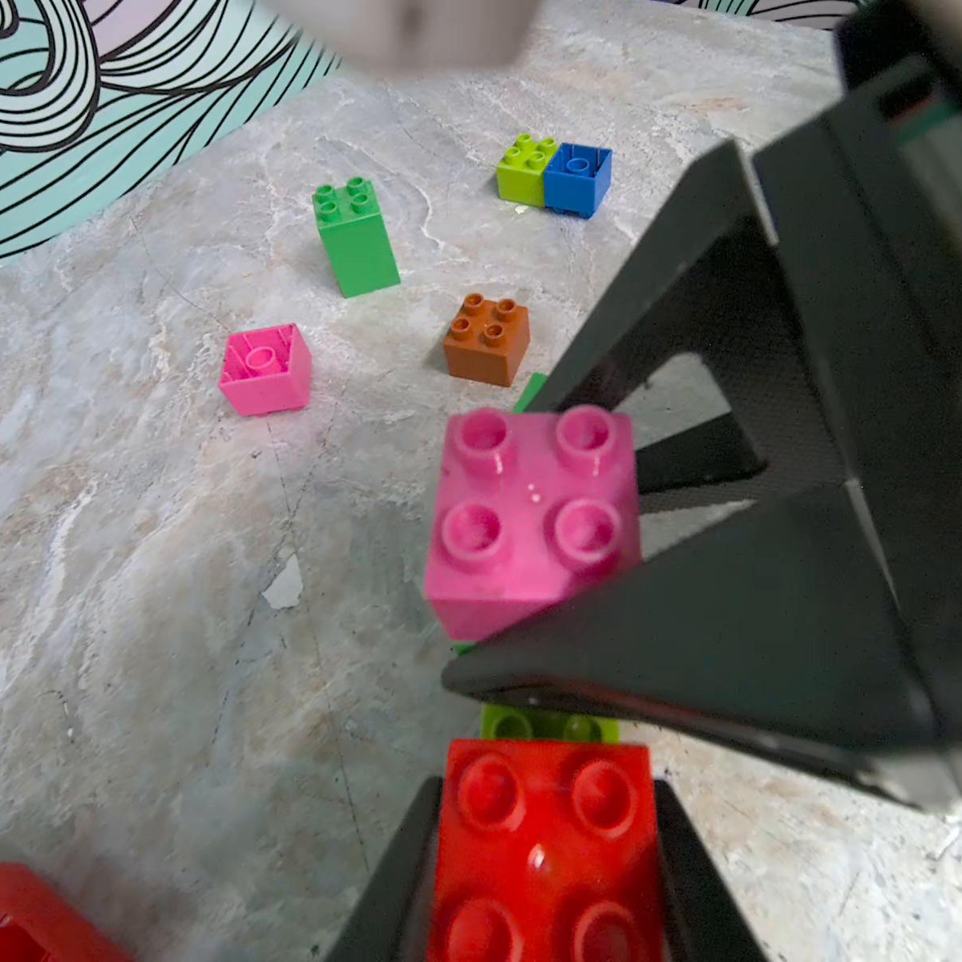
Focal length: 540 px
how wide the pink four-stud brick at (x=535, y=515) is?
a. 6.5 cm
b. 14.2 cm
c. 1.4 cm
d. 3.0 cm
d

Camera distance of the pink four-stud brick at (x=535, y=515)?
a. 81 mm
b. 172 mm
a

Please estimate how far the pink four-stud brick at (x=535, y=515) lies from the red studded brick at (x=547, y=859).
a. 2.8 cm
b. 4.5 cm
b

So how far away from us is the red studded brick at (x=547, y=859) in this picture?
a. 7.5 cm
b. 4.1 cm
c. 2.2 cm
a

